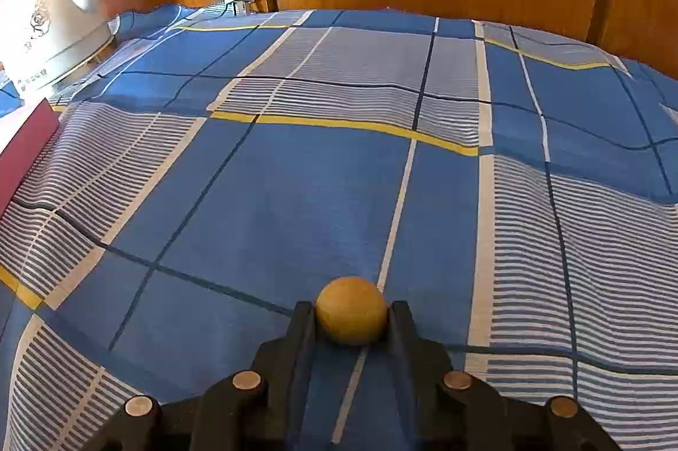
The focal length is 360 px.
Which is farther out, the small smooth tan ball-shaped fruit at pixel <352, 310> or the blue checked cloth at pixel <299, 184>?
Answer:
The blue checked cloth, it's more distant.
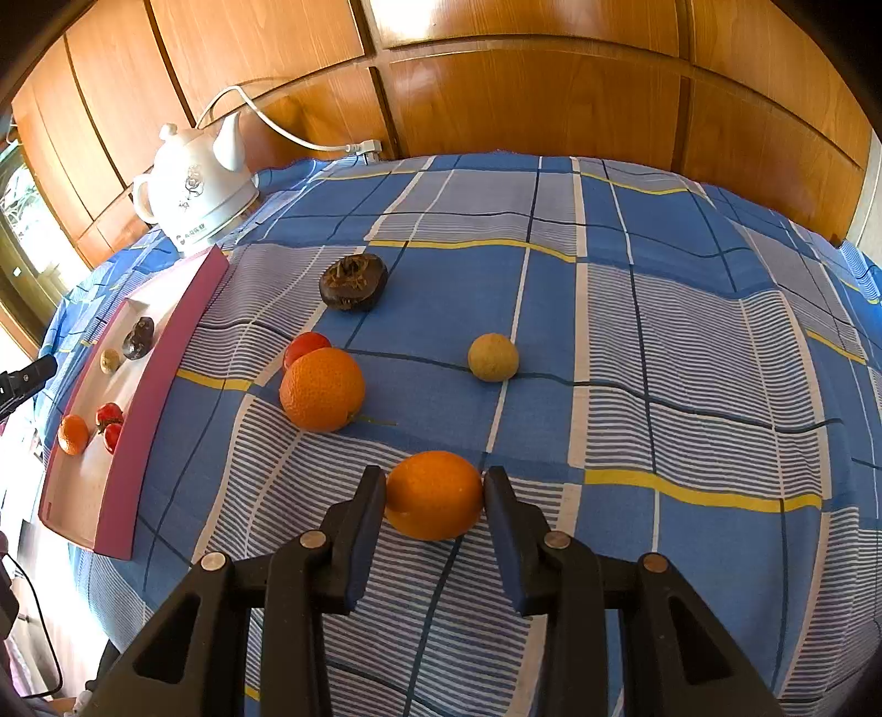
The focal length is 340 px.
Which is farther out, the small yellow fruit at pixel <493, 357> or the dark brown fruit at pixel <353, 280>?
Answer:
The dark brown fruit, it's more distant.
